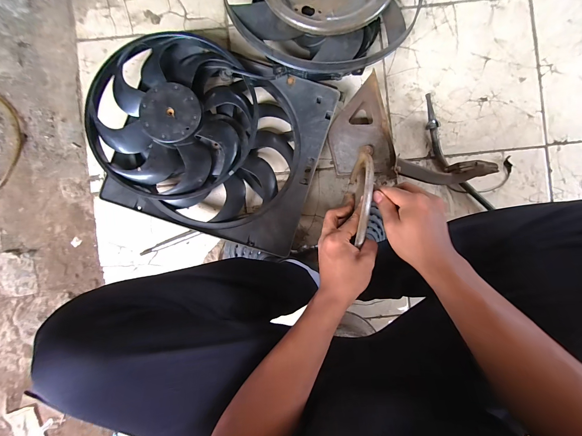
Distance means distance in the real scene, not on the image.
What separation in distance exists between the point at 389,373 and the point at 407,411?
0.05 m

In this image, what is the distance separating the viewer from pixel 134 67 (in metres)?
0.62

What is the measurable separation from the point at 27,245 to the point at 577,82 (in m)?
1.46

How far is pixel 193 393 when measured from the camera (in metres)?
0.30

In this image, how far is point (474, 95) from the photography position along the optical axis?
25.83 inches

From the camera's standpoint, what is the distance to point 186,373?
0.968 ft

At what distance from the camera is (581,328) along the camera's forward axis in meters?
0.32

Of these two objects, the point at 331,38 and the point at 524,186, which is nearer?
the point at 331,38

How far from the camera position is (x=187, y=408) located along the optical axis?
0.29m

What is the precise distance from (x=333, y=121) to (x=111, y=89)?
1.639ft

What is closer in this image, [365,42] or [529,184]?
[365,42]

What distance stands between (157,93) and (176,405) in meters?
0.56

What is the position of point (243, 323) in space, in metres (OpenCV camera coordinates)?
(-0.069, 0.155, 0.370)

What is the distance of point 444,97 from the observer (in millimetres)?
656

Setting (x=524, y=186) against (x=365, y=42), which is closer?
(x=365, y=42)

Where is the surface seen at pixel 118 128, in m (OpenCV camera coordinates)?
(-0.378, -0.196, 0.555)

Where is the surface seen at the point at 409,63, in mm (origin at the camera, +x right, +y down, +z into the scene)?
(308, -400, 656)

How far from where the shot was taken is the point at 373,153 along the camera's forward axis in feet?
1.94

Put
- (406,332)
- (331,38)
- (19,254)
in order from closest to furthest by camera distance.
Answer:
(406,332), (331,38), (19,254)

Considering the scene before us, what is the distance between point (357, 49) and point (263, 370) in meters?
0.64

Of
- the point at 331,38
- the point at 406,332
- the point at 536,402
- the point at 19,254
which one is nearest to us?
the point at 536,402

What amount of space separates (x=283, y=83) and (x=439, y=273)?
0.53 metres

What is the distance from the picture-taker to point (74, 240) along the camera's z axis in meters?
0.64
